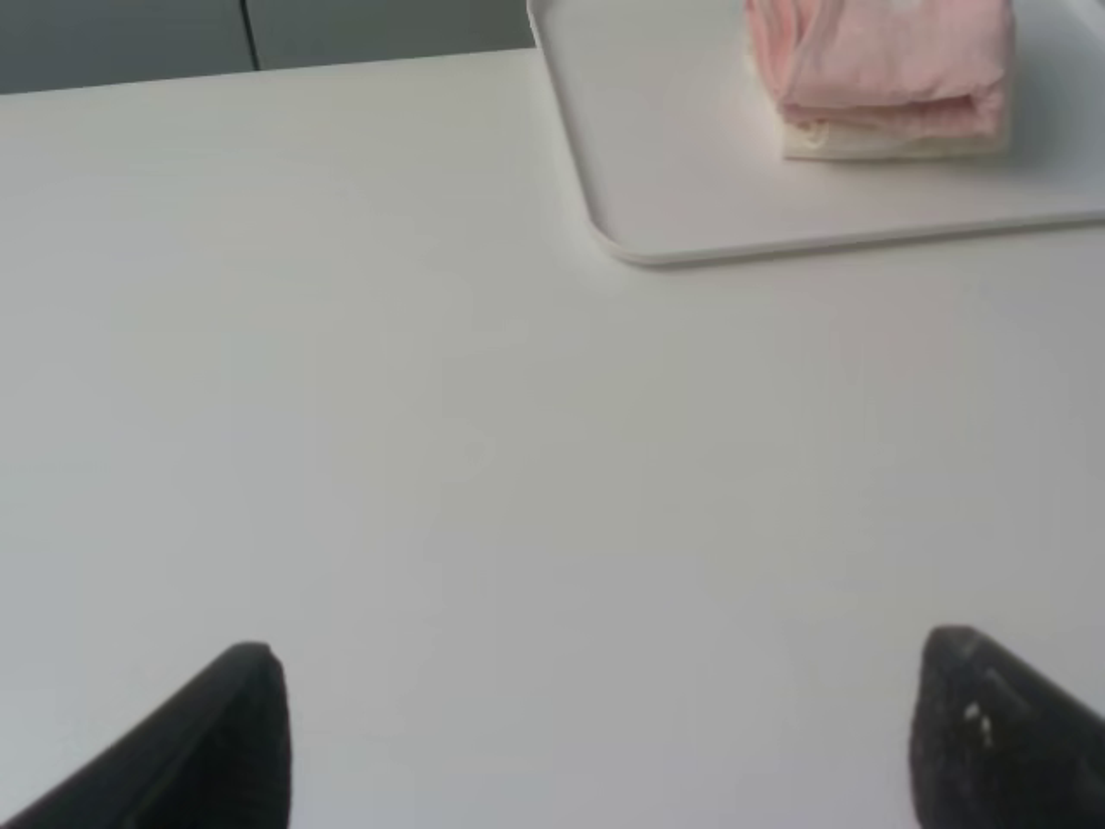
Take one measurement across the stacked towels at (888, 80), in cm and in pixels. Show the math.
Physical size ~ 12.9 cm
Endpoints: (762, 80), (1010, 80)
Apparent size = 1010 - 762 = 248 px
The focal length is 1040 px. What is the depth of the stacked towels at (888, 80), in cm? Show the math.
Distance = focal length * physical size / apparent size = 1040 * 12.9 / 248 = 54.1 cm
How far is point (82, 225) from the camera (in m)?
0.542
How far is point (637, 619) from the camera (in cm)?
42.1
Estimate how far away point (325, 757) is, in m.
0.381
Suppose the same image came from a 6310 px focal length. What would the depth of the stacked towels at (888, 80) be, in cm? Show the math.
Distance = focal length * physical size / apparent size = 6310 * 12.9 / 248 = 328.2 cm
